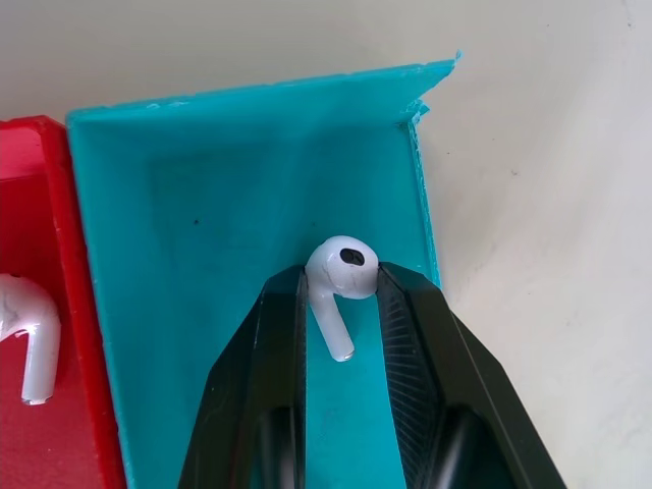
1. So how far away from us is the surface at <105, 372> in this picture? Roughly is fine.
About 86 mm
2. Along the viewing direction, how far away is the surface at <401, 373>? Roughly is fine.
About 74 mm
3. Along the viewing direction, how far away is the surface at <272, 214>? Roughly is fine.
About 111 mm
4. What distance separates the surface at <575, 111> from the surface at <401, 373>? Roughly is fine.
About 108 mm
